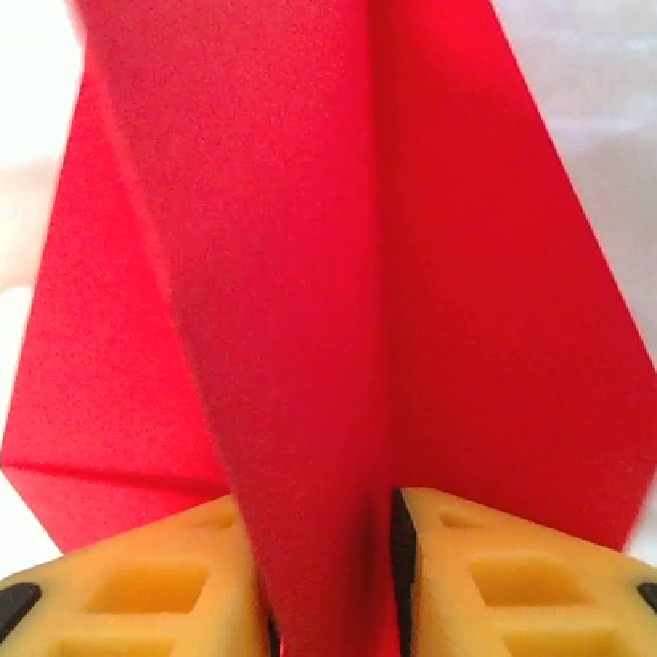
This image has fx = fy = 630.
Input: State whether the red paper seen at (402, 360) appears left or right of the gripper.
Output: Right, I think.
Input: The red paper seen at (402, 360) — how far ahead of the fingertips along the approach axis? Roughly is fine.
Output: Roughly 2cm.
